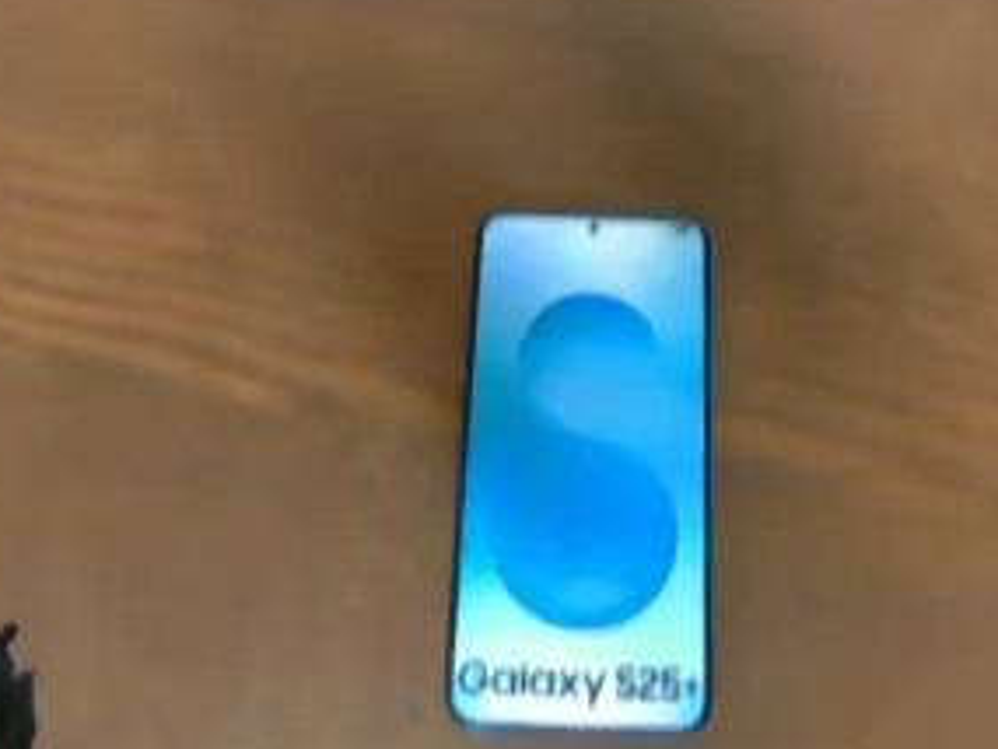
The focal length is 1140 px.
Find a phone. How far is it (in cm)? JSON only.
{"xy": [583, 512], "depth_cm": 33.7}
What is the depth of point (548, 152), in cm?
38.8
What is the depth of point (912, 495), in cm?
35.3
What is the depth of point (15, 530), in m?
0.34
